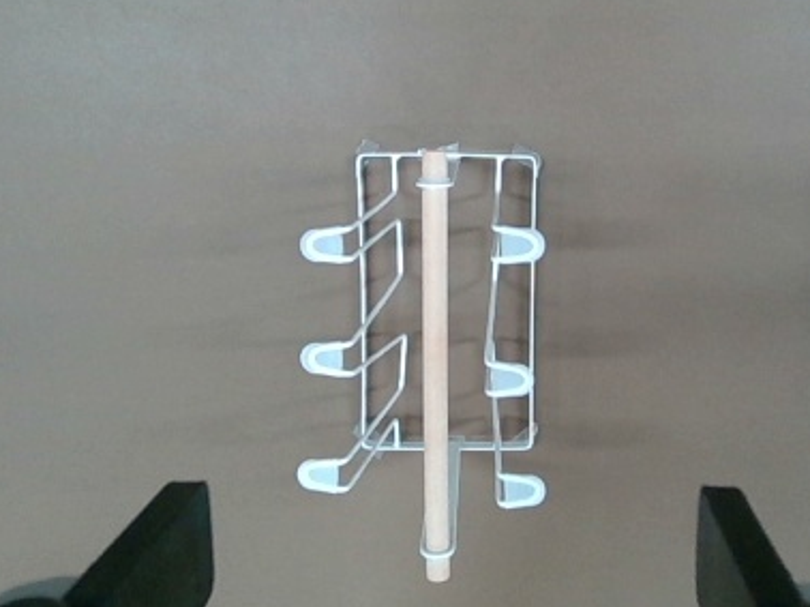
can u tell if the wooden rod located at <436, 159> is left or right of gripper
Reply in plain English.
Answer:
It's left for the wooden rod located at <436, 159>.
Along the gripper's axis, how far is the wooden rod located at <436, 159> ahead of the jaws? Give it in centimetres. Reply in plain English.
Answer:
About 28.8 cm, forward only.
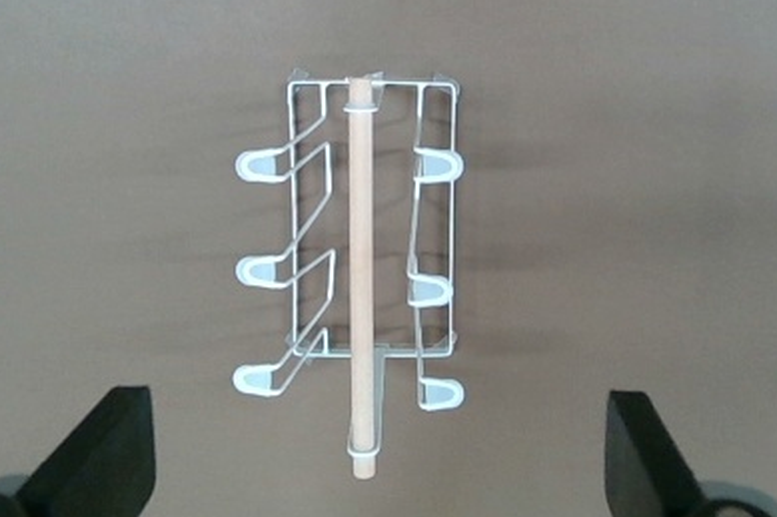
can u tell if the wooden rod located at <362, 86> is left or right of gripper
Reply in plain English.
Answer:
It's left for the wooden rod located at <362, 86>.
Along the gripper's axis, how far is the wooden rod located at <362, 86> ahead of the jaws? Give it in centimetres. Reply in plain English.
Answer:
About 29.0 cm, forward only.
